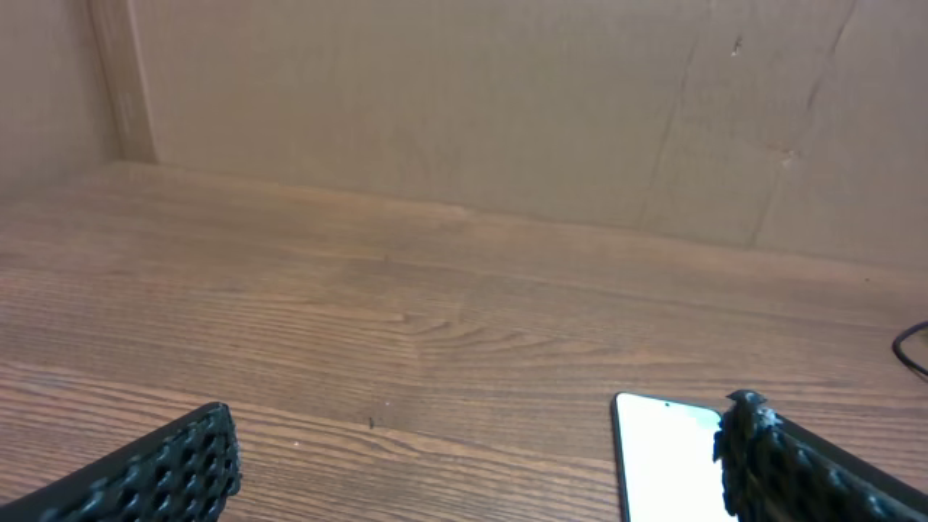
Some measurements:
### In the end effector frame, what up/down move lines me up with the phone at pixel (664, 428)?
170 millimeters down

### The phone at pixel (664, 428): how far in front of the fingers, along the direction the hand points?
Approximately 167 millimeters

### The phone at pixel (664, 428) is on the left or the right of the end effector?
Right

